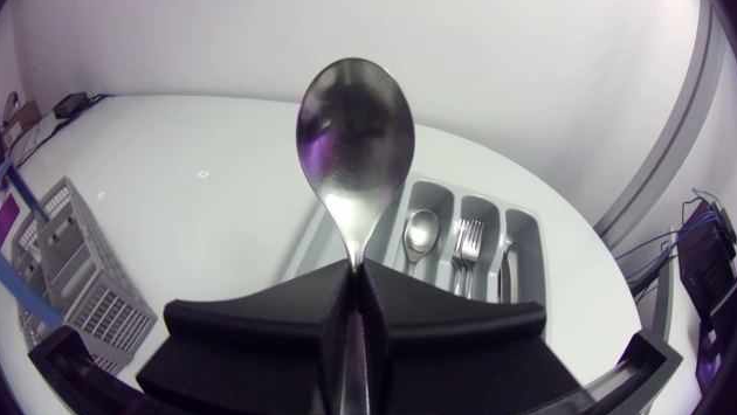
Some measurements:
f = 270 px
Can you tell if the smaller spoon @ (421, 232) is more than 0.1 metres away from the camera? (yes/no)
Yes.
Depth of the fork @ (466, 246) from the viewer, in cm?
32.4 centimetres.
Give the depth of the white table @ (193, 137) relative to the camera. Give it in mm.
429 millimetres.
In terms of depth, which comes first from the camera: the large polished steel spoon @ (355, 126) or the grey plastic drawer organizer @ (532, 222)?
The large polished steel spoon.
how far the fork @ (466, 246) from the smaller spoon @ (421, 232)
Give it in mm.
62 millimetres.
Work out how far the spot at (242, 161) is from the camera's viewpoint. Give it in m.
0.399 metres.
